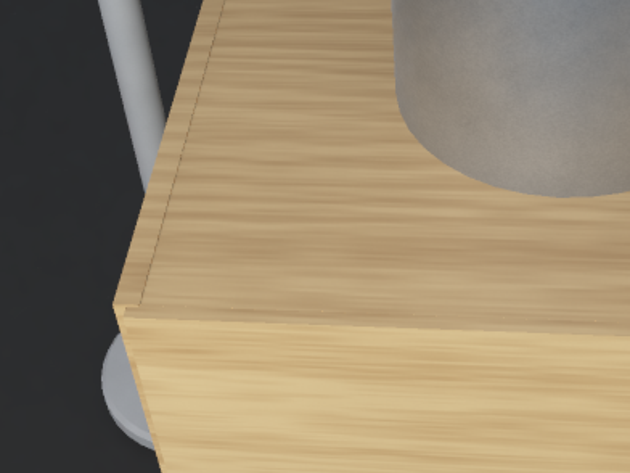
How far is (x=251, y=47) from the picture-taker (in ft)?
1.221

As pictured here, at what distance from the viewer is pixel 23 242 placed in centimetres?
88.9

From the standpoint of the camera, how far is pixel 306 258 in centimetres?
31.3

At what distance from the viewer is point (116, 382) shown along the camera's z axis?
77.9cm

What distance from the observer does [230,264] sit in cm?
31.3

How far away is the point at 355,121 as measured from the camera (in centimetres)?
34.6

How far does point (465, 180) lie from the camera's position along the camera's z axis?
1.072 feet

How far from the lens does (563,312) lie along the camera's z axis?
11.58 inches
